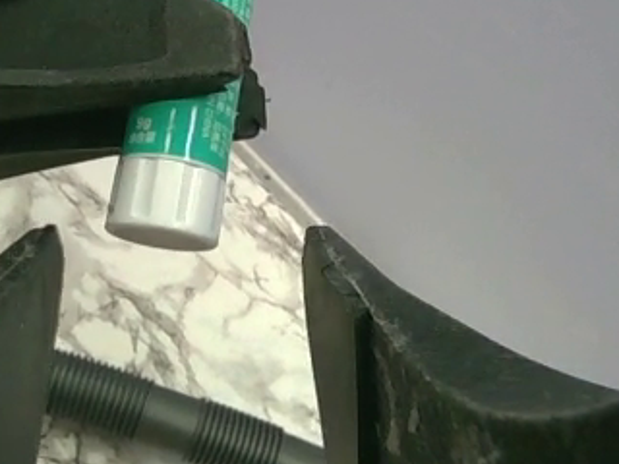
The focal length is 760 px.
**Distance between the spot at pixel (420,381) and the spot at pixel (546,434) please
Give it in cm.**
3.1 centimeters

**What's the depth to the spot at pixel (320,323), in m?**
0.131 meters

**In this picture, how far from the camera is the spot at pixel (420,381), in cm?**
7.8 centimeters

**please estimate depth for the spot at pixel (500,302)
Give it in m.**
0.685 meters

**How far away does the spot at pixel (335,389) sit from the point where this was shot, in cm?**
11.7 centimeters

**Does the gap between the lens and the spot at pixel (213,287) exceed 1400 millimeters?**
No

